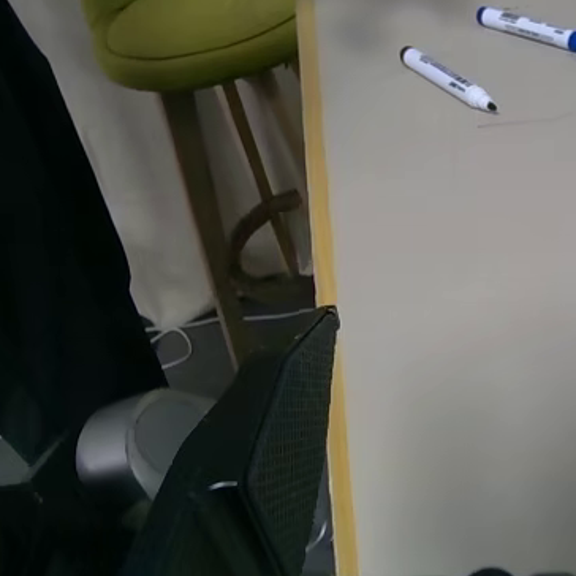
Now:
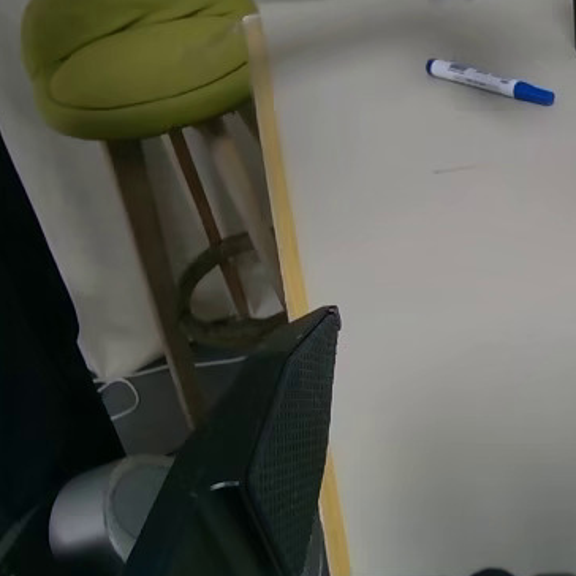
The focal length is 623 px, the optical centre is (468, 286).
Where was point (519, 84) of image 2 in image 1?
[575, 35]
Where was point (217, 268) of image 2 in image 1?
[268, 223]
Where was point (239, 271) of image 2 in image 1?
[290, 227]
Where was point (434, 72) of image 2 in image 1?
[484, 21]
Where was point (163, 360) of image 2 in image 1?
[214, 312]
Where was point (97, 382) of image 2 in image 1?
[151, 330]
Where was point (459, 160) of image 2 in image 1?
[505, 115]
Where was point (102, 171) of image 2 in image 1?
[158, 124]
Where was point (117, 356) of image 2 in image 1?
[173, 307]
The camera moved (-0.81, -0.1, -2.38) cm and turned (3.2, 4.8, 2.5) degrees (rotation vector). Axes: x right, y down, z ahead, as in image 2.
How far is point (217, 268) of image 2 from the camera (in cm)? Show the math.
Match in image 1: (268, 223)
Lens distortion: small
Without the rotation = (268, 223) rotated by (-3.2, -4.8, -2.5) degrees = (208, 267)
Disparity in x = 208 - 217 = -9 px, too small to triangulate
Depth by eye ~ 130.4 cm
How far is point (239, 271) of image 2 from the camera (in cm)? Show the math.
Match in image 1: (290, 227)
Lens distortion: small
Without the rotation = (290, 227) rotated by (-3.2, -4.8, -2.5) degrees = (231, 270)
Disparity in x = 231 - 239 = -8 px, too small to triangulate
Depth by eye ~ 131.4 cm
